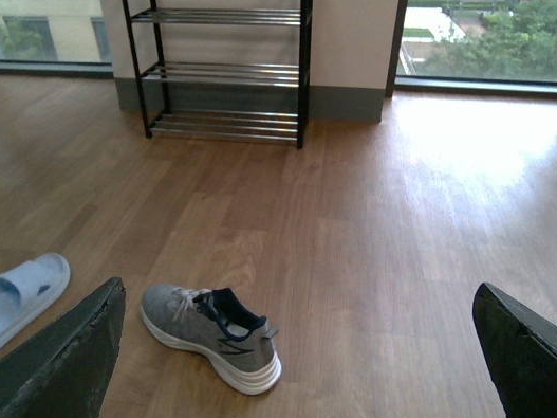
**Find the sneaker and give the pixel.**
(x=210, y=334)

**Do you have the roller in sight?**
no

